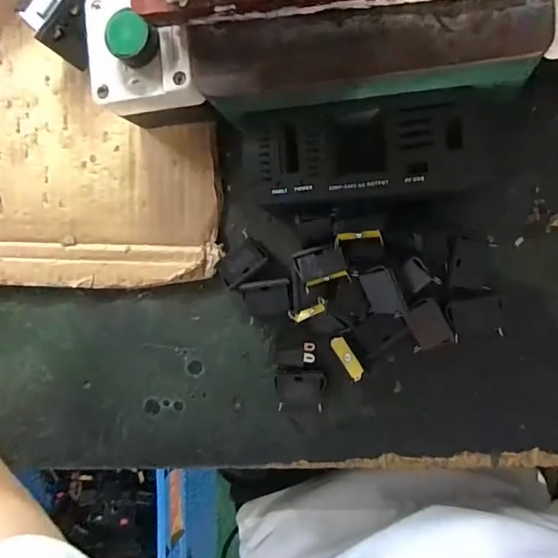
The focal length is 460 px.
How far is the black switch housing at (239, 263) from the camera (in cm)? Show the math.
Edges: (220, 277), (261, 247)
Physical size: about 3.6 cm
Apparent size = sqrt((261 - 220)^2 + (277 - 247)^2) = 51 px
Distance = focal length * physical size / apparent size = 460 * 3.6 / 51 = 32.5 cm
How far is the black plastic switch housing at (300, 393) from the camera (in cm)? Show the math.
Edges: (274, 383), (325, 383)
Physical size: about 3.5 cm
Apparent size = 325 - 274 = 51 px
Distance = focal length * physical size / apparent size = 460 * 3.5 / 51 = 31.6 cm
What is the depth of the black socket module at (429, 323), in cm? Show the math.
Edges: (417, 305), (439, 346)
Physical size: about 3.1 cm
Apparent size = sqrt((439 - 417)^2 + (346 - 305)^2) = 47 px
Distance = focal length * physical size / apparent size = 460 * 3.1 / 47 = 30.3 cm
